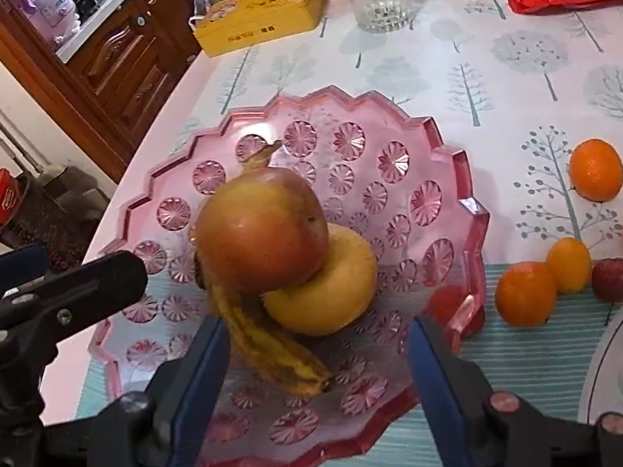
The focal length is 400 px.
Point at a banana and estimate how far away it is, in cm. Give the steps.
Pixel: (270, 352)
Endpoints: (243, 362), (279, 325)
Size in pixels = sqrt((279 - 243)^2 + (362 - 325)^2) = 52 px
Physical size ≈ 3.1 cm
Distance = focal length * physical size / size in pixels = 400 * 3.1 / 52 = 23.8 cm
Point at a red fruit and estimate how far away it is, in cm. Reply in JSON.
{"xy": [618, 276], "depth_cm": 18.7}
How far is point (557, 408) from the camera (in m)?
0.186
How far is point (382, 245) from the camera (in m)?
0.270
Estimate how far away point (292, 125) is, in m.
0.315
